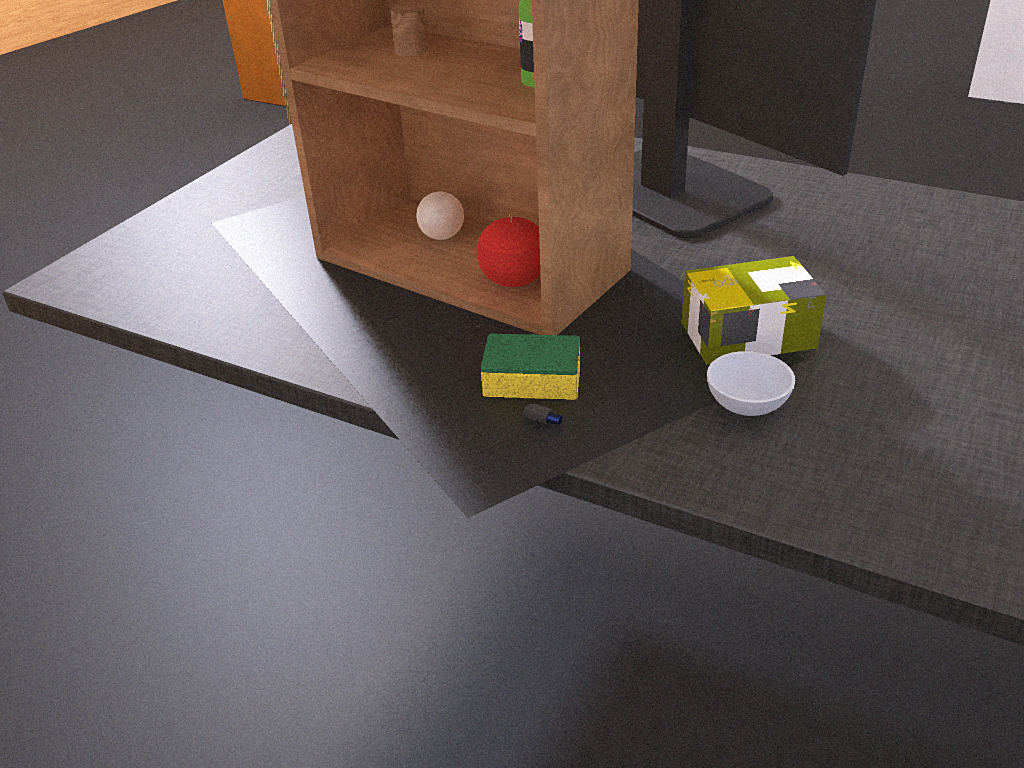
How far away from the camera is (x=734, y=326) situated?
38.55 inches

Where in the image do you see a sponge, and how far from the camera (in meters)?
(531,366), 0.951 meters

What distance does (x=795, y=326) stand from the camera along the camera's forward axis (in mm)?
993

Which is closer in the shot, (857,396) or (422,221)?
(857,396)

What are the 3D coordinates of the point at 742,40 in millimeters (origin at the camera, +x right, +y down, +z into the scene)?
(257, -382, 1116)

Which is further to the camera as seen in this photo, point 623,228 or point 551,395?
point 623,228

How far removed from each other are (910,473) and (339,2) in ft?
2.50

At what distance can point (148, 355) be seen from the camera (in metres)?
1.11

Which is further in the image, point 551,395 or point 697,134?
point 697,134

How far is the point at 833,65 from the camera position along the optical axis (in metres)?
1.03

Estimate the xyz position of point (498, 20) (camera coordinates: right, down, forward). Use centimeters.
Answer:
(-1.5, -39.3, 108.3)

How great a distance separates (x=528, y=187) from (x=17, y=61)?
11.207ft

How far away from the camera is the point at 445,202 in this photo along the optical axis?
117.5 cm

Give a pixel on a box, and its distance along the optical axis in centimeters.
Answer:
(752, 308), 97.0 centimeters

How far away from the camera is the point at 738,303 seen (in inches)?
38.21

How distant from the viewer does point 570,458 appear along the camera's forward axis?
898 millimetres

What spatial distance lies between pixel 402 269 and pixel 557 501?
71.9 cm

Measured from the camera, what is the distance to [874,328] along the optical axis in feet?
3.41

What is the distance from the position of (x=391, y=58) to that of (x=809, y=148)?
1.529 feet
